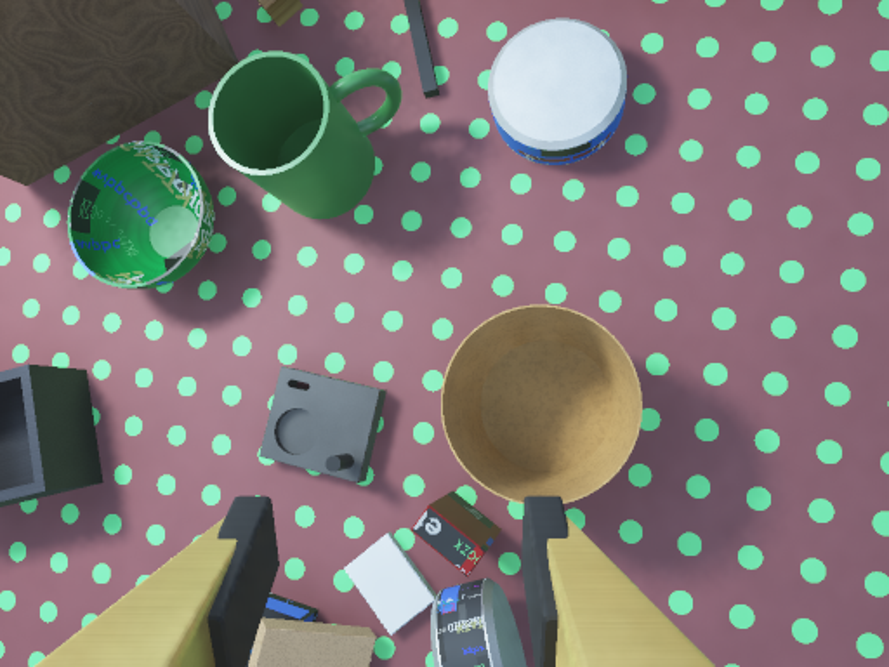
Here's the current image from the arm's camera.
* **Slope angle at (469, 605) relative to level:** 58 deg
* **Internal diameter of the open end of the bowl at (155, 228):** 94 mm
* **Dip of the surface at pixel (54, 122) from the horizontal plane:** 90 deg
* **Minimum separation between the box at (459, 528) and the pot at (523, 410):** 26 mm
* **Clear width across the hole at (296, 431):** 30 mm
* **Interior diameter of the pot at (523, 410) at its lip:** 103 mm
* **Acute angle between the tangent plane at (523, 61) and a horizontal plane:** 0 deg
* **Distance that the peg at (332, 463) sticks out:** 26 mm
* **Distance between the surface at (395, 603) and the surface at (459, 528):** 101 mm
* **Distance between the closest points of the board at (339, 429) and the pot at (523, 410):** 58 mm
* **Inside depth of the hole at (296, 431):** 6 mm
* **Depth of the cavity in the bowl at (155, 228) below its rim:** 47 mm
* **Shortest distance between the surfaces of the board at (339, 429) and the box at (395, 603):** 36 mm
